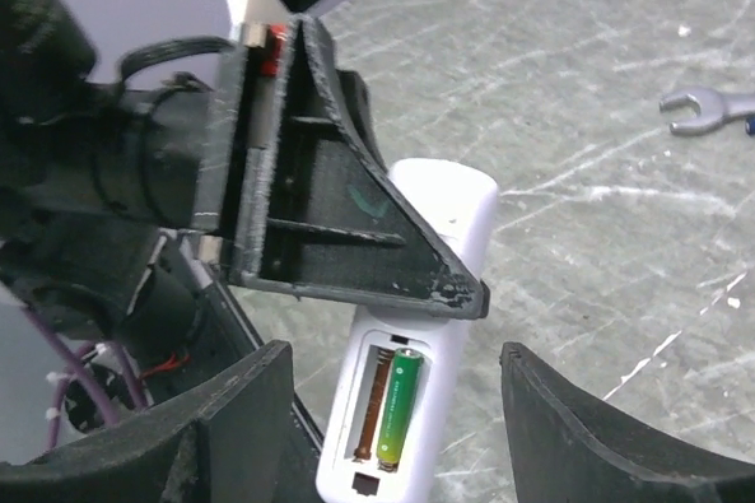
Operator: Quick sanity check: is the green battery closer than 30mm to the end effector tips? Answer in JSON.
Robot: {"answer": false}
